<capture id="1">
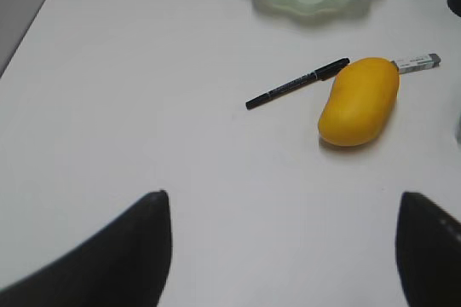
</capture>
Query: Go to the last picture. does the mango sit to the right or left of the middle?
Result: Right
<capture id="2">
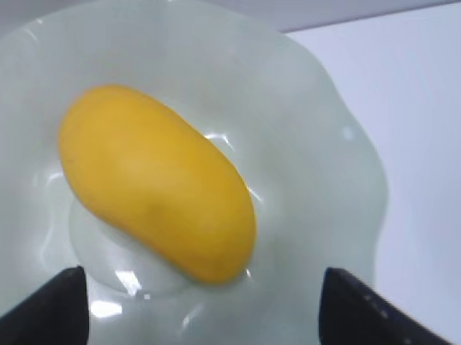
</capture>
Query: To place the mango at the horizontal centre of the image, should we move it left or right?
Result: Right
